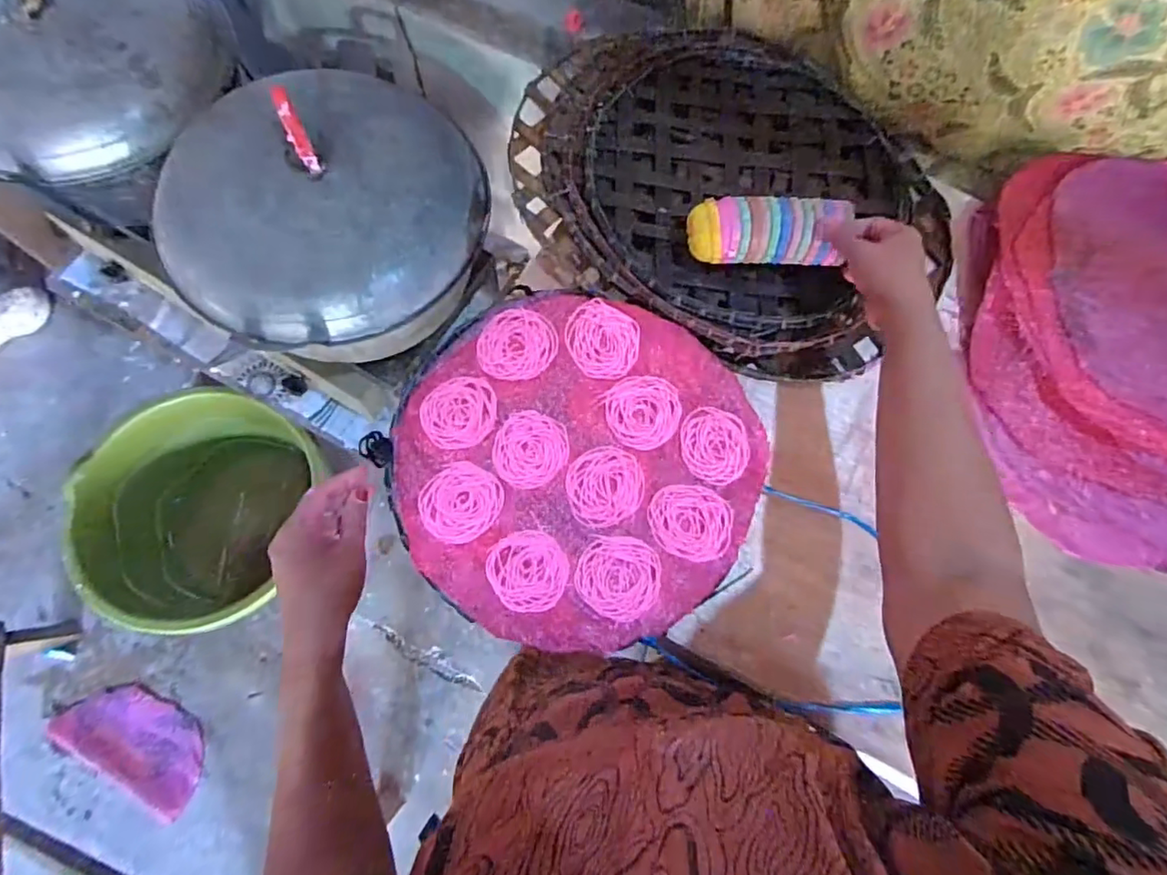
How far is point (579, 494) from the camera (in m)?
0.563
